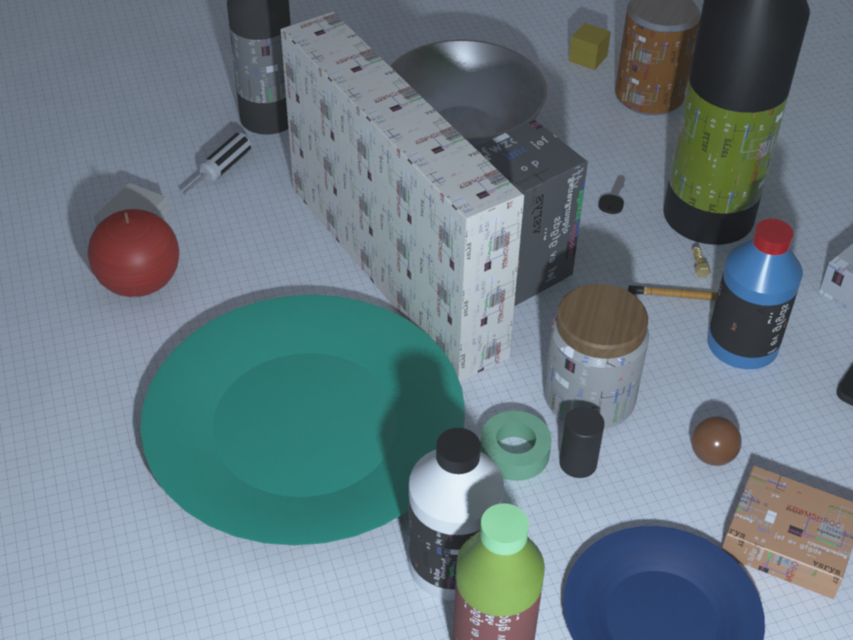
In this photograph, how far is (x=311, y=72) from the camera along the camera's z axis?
1.10 metres

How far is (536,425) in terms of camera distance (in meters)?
1.04

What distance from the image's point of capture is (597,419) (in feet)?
3.27

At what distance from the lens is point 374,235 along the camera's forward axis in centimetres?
112.4

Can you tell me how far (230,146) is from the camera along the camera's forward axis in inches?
50.08

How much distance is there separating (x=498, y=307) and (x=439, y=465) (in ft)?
0.72

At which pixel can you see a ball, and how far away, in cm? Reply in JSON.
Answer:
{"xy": [716, 441], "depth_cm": 100.7}

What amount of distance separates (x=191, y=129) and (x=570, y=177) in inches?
17.45

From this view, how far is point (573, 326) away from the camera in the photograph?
3.272ft

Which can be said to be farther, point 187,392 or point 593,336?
point 187,392

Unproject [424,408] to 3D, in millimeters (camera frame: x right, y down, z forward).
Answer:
(-2, 73, 1057)

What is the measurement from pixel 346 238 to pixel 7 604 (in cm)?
44.2

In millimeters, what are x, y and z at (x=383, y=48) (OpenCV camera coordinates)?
(-48, -303, 1429)

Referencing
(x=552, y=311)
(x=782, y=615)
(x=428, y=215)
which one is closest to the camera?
(x=782, y=615)

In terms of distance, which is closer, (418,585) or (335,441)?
(418,585)

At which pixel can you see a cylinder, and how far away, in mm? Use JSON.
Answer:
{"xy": [581, 441], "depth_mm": 990}

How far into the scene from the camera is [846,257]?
1147mm

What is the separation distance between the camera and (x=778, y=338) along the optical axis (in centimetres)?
108.9

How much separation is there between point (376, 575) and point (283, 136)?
53.3cm
